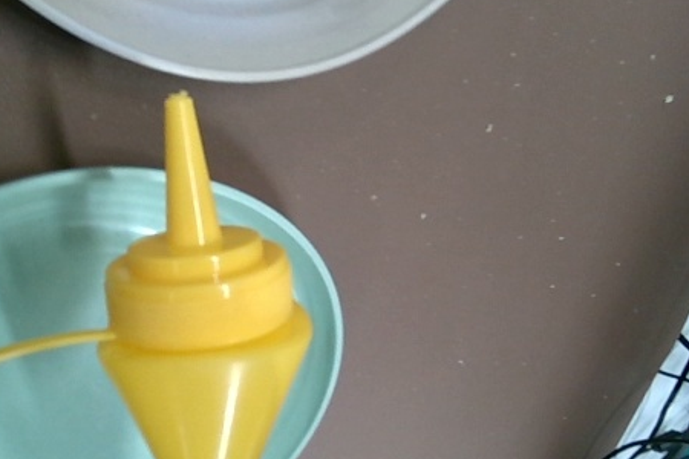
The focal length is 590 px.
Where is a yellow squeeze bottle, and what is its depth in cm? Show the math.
Location: (208, 325)
Endpoints: (126, 401), (310, 338)
Apparent size = √((310 − 126)² + (401 − 338)²) = 194 px
True size ≈ 3.9 cm
Depth = focal length × true size ÷ apparent size = 590 × 3.9 ÷ 194 = 11.9 cm
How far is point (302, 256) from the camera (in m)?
0.218
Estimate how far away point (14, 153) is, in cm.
17.5
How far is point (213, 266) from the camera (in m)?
0.112
